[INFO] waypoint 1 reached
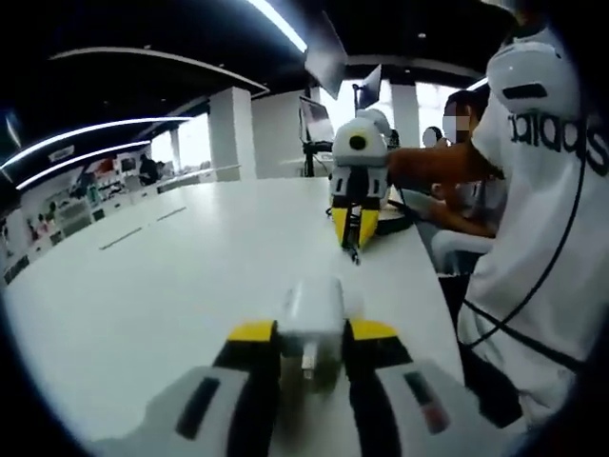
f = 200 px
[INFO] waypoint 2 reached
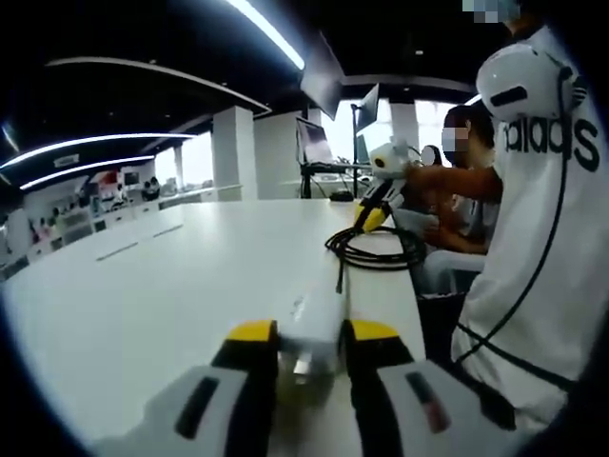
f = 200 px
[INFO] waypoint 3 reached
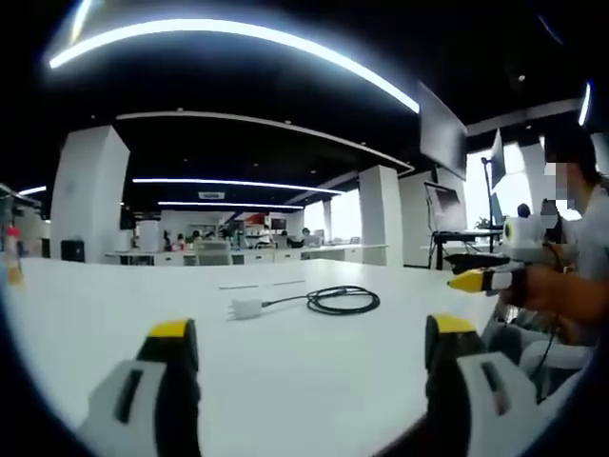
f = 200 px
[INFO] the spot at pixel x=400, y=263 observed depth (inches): 175.1
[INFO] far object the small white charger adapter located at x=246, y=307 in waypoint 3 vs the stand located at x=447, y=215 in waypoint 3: stand
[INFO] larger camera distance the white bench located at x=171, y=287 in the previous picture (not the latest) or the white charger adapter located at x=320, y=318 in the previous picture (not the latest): white bench
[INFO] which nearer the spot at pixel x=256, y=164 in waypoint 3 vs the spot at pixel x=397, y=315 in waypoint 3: spot at pixel x=397, y=315 in waypoint 3
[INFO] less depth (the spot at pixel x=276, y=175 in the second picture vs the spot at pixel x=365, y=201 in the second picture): spot at pixel x=365, y=201 in the second picture
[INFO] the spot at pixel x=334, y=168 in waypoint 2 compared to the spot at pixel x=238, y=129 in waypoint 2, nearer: spot at pixel x=334, y=168 in waypoint 2
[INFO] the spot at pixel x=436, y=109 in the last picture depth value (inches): 26.7
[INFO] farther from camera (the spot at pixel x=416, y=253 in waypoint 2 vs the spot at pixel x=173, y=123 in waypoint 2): spot at pixel x=173, y=123 in waypoint 2
